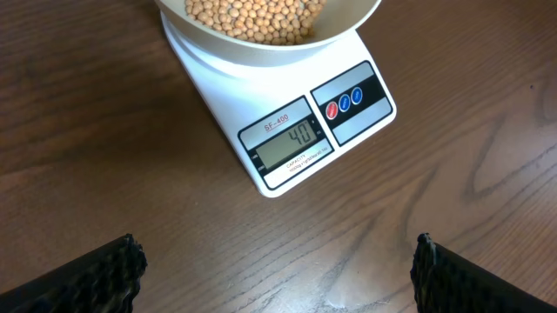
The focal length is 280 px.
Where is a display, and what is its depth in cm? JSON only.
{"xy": [298, 137], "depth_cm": 23.7}
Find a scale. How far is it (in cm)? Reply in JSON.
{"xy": [298, 109], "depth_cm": 23.7}
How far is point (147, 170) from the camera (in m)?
0.222
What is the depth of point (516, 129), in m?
0.316
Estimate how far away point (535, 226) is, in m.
0.302
